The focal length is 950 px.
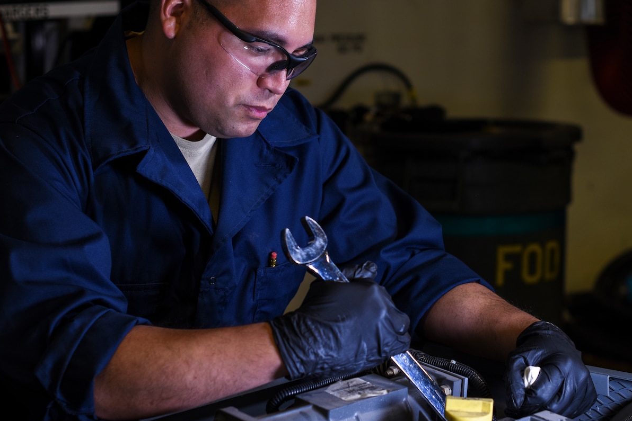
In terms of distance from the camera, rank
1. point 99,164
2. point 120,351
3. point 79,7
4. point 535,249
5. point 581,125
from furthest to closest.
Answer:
point 581,125 > point 535,249 > point 79,7 > point 99,164 > point 120,351

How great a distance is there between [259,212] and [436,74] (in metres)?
2.25

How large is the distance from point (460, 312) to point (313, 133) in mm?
362

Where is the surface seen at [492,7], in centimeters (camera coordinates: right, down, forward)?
(67, -78, 359)

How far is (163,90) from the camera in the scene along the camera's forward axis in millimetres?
1375

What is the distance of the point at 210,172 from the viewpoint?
1437 mm

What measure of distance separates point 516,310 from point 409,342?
0.32 meters

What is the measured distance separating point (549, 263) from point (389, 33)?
1044 millimetres

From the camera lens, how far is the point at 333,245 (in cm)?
148

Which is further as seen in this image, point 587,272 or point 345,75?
point 587,272

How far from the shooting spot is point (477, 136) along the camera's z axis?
2668 millimetres

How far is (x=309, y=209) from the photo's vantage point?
146cm

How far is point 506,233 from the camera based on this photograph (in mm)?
2782

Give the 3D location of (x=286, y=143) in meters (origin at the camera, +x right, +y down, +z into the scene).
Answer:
(-0.04, -0.10, 1.43)

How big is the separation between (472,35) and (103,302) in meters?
2.73

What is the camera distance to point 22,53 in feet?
8.70

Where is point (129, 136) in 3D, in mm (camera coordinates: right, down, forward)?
(-241, -96, 1260)

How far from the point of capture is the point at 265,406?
1.11 meters

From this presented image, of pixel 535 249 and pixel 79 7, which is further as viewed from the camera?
pixel 535 249

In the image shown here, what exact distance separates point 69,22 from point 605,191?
240 centimetres

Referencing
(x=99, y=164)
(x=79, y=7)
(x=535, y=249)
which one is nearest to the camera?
(x=99, y=164)

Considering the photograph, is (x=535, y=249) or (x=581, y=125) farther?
(x=581, y=125)

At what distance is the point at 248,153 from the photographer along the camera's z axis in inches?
54.8
